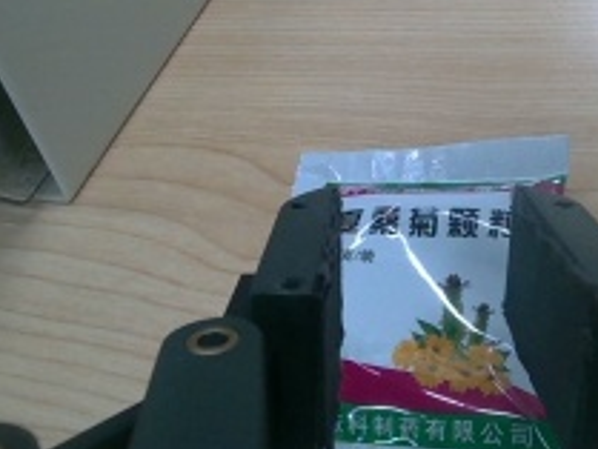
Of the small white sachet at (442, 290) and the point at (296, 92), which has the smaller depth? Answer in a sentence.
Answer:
Between the small white sachet at (442, 290) and the point at (296, 92), the one more in the foreground is the small white sachet at (442, 290).
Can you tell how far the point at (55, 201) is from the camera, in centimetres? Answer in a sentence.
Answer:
The point at (55, 201) lies at roughly 19.8 cm from the camera.
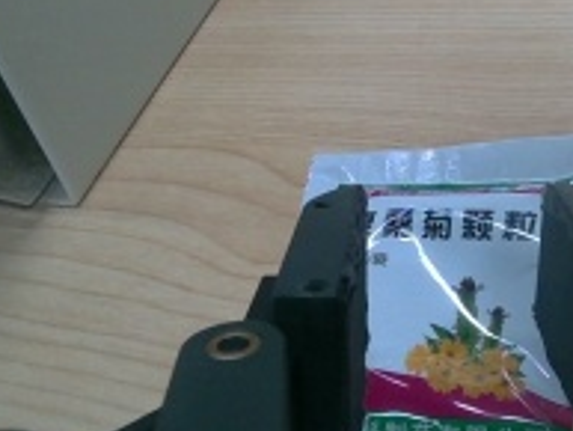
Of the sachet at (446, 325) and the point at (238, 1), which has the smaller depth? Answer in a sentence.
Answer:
Between the sachet at (446, 325) and the point at (238, 1), the one more in the foreground is the sachet at (446, 325).
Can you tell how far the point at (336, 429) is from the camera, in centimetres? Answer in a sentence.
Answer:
The point at (336, 429) lies at roughly 7.9 cm from the camera.
